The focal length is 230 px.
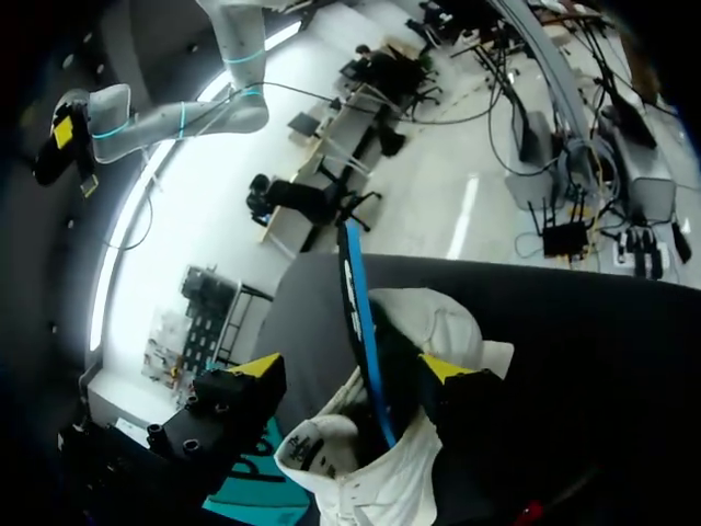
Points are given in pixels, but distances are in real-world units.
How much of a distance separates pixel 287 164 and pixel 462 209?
247.5 cm

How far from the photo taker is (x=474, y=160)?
4.310ft

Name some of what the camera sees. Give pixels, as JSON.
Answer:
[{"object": "blue insole", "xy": [356, 318]}]

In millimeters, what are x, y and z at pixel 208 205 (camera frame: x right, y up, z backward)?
(-1794, 798, -2432)

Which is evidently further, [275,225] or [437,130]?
[275,225]

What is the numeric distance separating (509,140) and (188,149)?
3.37m

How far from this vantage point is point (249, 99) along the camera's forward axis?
42.7cm

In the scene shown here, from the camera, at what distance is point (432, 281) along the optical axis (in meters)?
0.26

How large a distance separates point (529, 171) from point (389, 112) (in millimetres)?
3372

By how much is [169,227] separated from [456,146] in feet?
10.60

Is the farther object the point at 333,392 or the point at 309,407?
the point at 309,407

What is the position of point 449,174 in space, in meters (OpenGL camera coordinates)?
(0.714, 0.686, -1.479)

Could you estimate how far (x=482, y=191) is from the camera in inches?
45.63

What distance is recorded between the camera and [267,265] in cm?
284.9

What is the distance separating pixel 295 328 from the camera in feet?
1.69

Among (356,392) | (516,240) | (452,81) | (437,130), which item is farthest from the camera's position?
(452,81)

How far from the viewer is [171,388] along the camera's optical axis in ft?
7.25

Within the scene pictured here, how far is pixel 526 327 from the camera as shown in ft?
0.48
